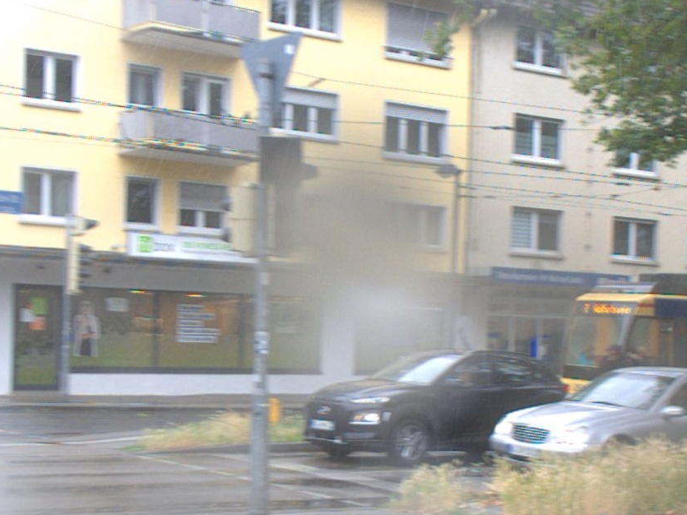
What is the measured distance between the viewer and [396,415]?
17.5 metres

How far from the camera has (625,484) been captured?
41.4ft

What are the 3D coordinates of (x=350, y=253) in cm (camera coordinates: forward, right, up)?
(3800, 18, 9)

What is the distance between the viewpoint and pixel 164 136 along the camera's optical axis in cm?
3315

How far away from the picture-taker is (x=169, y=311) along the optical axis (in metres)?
40.2

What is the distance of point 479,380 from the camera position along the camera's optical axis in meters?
18.8

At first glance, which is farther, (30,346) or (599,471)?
(30,346)

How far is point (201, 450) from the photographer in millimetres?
18624

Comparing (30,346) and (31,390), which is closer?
(31,390)

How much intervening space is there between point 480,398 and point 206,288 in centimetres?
1780

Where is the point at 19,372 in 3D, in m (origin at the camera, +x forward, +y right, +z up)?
(32.25, -7.95, -2.67)

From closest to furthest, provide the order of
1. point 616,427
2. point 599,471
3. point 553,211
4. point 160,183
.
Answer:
point 599,471, point 616,427, point 160,183, point 553,211

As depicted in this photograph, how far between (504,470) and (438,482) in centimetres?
111

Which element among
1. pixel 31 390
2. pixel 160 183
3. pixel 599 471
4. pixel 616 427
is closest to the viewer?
pixel 599 471

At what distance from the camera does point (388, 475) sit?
16333mm

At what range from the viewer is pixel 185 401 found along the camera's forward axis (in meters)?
34.7

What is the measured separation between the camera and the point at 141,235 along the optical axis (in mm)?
32836

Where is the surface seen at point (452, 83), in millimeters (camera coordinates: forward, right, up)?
(40403, 3253, 4967)

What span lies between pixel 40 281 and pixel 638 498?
2239 centimetres

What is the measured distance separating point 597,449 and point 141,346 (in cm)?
2161

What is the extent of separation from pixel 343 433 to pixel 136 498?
4992 millimetres

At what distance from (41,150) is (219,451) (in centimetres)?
1596

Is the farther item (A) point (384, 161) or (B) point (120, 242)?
(A) point (384, 161)
